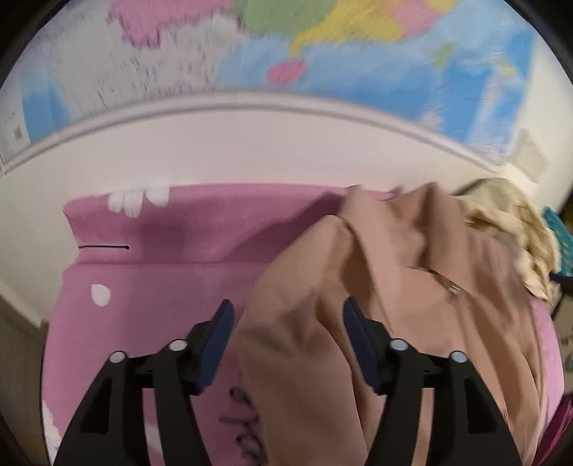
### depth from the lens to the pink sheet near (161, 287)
17.6 cm

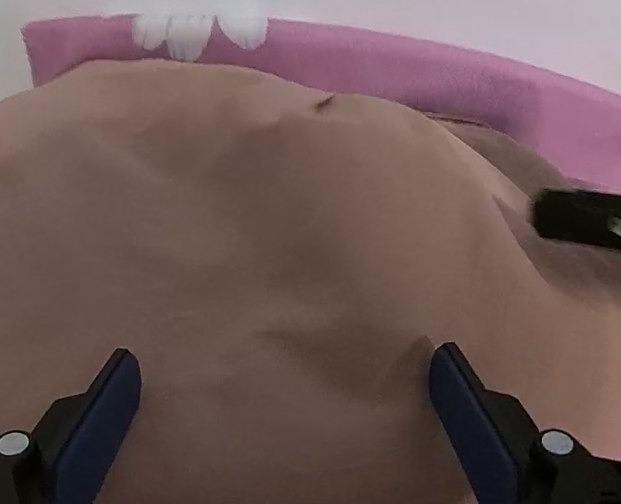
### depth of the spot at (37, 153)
16.1 cm

